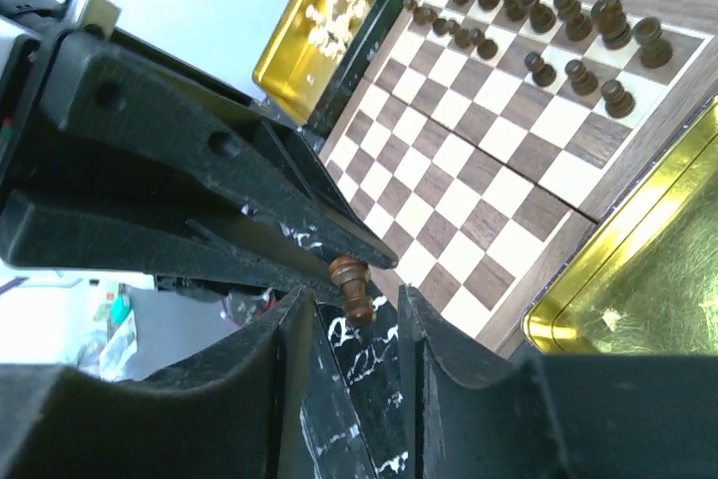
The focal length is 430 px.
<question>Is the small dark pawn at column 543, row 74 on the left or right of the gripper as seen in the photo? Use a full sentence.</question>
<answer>In the photo, the small dark pawn at column 543, row 74 is found to the right of the gripper.</answer>
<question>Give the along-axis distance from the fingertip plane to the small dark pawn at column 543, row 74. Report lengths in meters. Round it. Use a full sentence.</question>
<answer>Ignoring sideways offset, the small dark pawn at column 543, row 74 is ahead of the fingertips along the tool axis by 0.20 meters.</answer>
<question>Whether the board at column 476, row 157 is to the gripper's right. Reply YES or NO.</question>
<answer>YES</answer>
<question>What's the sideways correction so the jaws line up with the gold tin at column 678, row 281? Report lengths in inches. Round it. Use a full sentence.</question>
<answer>The horizontal offset in the image from the tool tip to the gold tin at column 678, row 281 is 7 inches to the right.</answer>
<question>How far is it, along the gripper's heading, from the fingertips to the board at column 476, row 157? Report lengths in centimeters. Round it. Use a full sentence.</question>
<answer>The gripper's remaining advance to be level with the board at column 476, row 157 is 18 centimeters.</answer>
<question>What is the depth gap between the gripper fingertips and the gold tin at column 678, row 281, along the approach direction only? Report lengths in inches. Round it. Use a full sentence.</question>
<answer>To be level with the gold tin at column 678, row 281, the gripper must still advance 2 inches.</answer>
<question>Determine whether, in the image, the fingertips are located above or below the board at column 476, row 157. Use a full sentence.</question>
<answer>In the image, the fingertips are below the board at column 476, row 157.</answer>
